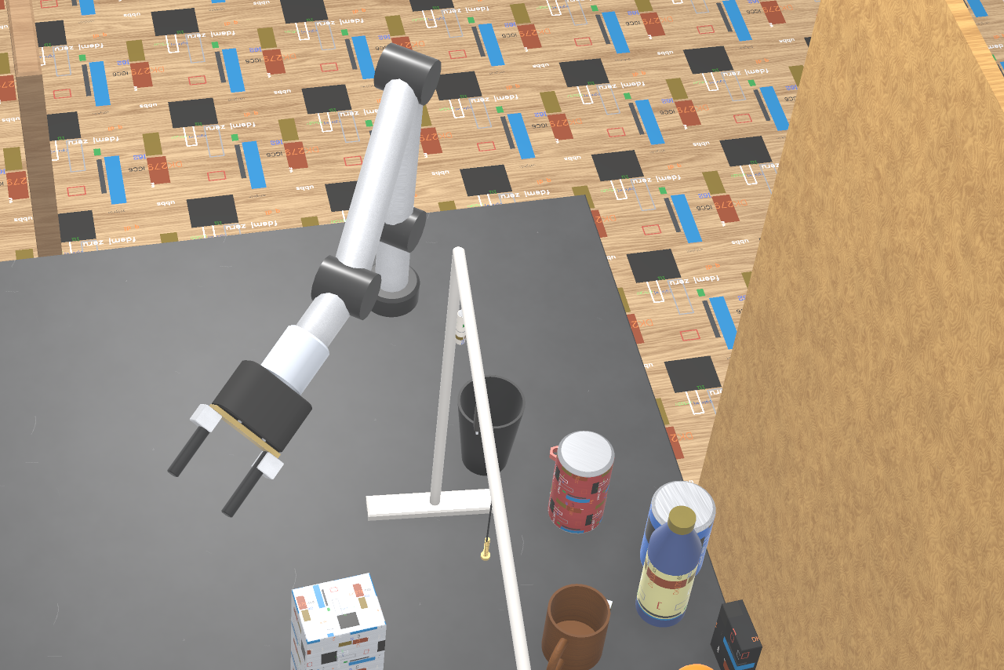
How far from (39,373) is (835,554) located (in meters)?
1.090

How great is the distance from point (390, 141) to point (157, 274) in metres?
0.476

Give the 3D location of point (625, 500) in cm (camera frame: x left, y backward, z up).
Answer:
(-14.8, -261.2, -19.9)

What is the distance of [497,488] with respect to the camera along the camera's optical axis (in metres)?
2.042

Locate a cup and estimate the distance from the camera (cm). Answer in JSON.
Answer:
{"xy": [502, 417], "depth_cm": 261.7}

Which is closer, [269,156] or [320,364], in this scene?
[320,364]

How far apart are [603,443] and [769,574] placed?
831 mm

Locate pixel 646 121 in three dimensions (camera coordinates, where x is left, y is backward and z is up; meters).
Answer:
(-0.291, -4.389, 0.428)

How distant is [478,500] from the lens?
2581 millimetres

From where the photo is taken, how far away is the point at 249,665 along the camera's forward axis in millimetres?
2427

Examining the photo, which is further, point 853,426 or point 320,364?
point 853,426

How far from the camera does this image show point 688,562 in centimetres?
240.8

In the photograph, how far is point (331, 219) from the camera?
4.151m

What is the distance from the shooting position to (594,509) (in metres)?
2.541

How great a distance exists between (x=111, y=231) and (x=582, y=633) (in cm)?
187.9

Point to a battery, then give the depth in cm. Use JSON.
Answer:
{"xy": [460, 329], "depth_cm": 221.1}

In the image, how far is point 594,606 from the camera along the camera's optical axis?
8.062 feet

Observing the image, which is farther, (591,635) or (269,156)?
(269,156)

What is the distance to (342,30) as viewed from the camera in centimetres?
448.9
